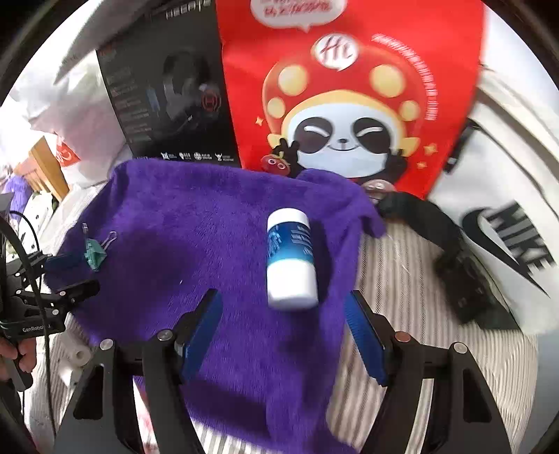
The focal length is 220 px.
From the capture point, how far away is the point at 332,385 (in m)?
0.108

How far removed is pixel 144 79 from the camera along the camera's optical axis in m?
0.168

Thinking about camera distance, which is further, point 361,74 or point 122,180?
point 122,180

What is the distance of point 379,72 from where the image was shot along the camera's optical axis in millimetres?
122

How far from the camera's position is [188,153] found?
0.262 metres

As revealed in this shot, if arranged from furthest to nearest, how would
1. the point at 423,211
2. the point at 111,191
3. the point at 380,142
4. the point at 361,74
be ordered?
the point at 111,191 → the point at 423,211 → the point at 380,142 → the point at 361,74

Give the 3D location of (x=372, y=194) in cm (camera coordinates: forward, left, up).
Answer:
(22.2, -9.8, 4.8)

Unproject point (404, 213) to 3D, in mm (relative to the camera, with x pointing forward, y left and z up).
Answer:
(203, -128, 25)

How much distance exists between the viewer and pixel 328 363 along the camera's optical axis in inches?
4.44

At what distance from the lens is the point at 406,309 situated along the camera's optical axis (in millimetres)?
161

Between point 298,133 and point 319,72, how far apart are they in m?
0.064

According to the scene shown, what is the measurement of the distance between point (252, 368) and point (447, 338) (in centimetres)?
17.5

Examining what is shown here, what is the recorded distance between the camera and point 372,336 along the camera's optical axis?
0.246 ft

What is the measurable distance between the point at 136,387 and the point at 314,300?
17.4cm

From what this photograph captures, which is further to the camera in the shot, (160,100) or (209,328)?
(160,100)

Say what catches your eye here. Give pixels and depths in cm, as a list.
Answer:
- white-blue bottle (290,260): 14.9 cm

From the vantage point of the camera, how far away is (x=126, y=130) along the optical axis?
238mm
